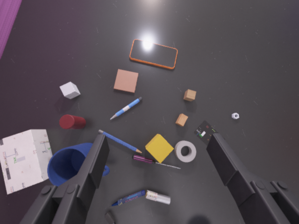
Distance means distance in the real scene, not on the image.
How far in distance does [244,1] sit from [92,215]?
85.7 cm

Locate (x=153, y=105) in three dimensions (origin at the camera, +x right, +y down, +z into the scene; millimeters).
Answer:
(14, -19, 374)

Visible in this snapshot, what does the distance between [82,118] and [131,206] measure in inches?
10.76

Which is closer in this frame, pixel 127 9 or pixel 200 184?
pixel 200 184

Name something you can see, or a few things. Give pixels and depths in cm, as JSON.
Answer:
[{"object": "cube", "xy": [159, 148], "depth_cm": 30.8}, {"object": "screwdriver", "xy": [149, 160], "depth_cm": 34.0}, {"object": "pen", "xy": [127, 107], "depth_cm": 35.8}, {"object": "block", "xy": [181, 120], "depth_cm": 35.3}, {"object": "mug", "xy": [69, 163], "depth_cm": 32.0}, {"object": "pencil", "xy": [119, 141], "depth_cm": 34.4}]

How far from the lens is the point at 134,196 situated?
0.324m

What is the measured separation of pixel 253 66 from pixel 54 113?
64.9 cm

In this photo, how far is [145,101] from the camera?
1.228ft

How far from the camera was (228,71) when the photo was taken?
0.408m

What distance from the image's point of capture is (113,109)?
0.364m

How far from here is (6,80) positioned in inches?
13.96

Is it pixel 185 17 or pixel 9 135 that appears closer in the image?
pixel 9 135

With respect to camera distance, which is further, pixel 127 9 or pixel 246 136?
pixel 127 9

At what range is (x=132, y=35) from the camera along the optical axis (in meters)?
0.402

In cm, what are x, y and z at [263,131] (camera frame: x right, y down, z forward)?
(36.1, 6.1, 38.7)

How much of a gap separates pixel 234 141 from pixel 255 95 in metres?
0.173

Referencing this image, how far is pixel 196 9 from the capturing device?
0.433 m

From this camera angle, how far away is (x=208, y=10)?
43.6 cm
